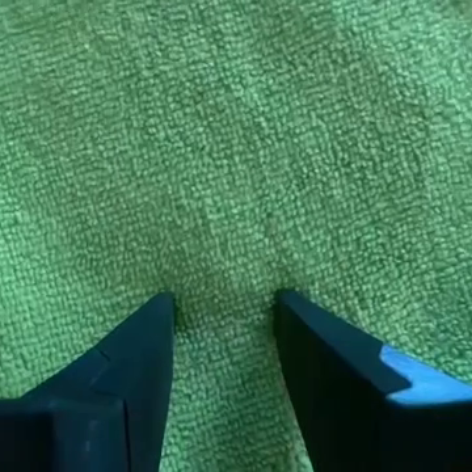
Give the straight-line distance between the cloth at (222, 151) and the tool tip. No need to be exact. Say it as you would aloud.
Four centimetres.
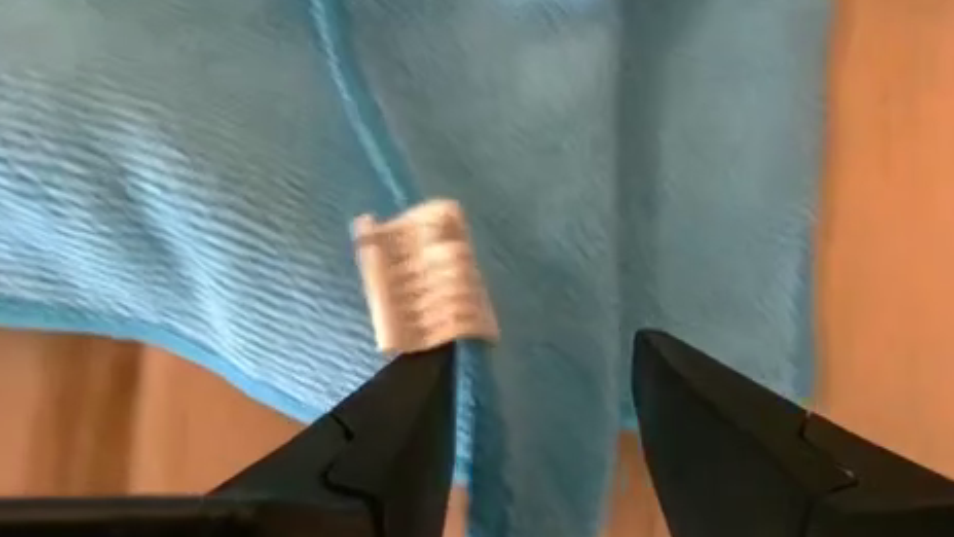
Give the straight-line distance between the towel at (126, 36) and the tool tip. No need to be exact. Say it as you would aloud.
Nine centimetres.
